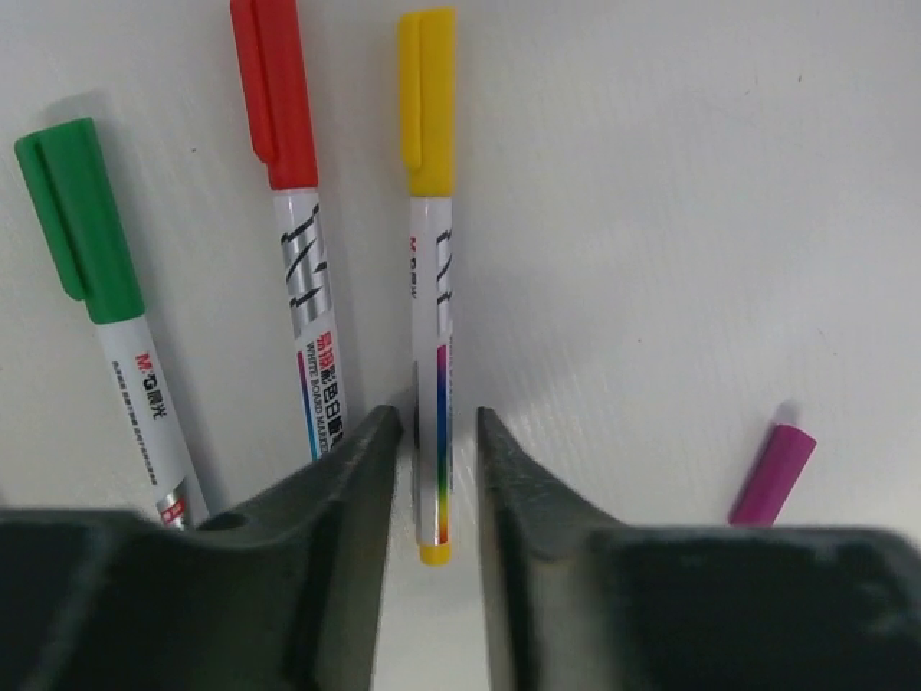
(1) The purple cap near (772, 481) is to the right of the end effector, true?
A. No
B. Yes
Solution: B
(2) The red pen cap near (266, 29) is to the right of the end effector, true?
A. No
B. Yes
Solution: A
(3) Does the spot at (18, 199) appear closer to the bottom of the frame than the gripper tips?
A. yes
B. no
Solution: B
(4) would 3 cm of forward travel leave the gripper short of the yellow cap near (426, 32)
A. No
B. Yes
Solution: B
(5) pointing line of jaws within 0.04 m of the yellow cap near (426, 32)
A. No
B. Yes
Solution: A
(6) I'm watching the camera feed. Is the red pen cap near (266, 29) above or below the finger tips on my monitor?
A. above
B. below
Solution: A
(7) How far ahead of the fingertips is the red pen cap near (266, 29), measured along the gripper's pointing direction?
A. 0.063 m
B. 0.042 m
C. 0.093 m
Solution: B
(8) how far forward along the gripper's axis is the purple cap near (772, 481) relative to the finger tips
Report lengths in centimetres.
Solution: 0.6 cm
